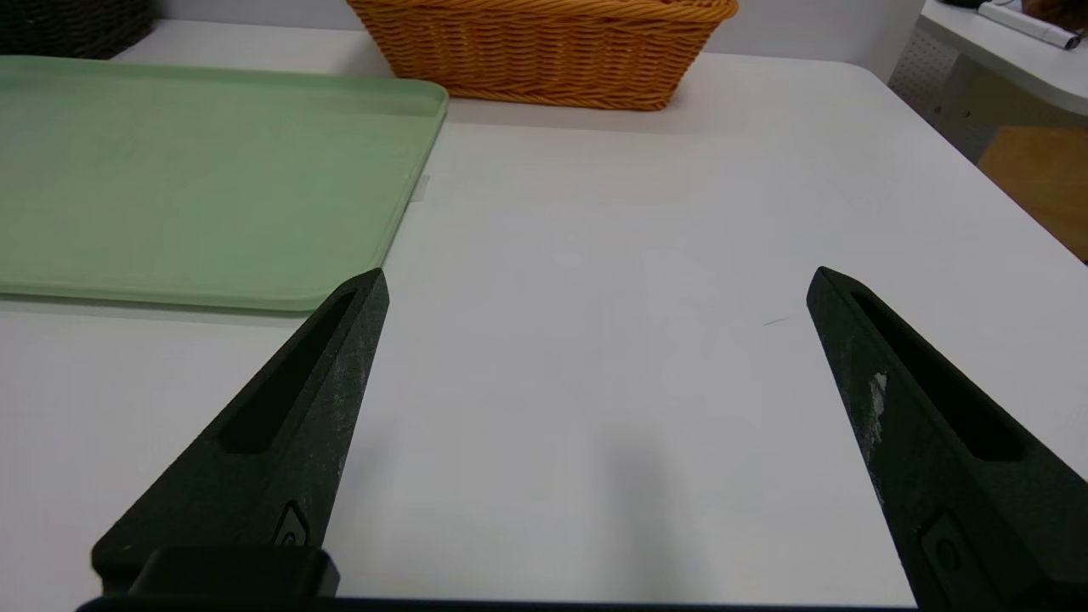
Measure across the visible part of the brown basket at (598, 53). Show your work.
Actual size ≈ 23.7 cm
Edge pixels: (383, 54), (696, 54)
Size in the image = 696 - 383 = 313 px
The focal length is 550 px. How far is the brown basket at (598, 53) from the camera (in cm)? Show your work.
Distance = focal length · actual size / size in the image = 550 · 23.7 / 313 = 41.6 cm
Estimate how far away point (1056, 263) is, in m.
0.319
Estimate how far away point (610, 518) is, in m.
0.192
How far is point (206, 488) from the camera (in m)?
0.066
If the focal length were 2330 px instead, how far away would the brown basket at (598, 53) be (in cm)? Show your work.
Distance = focal length · actual size / size in the image = 2330 · 23.7 / 313 = 176.4 cm
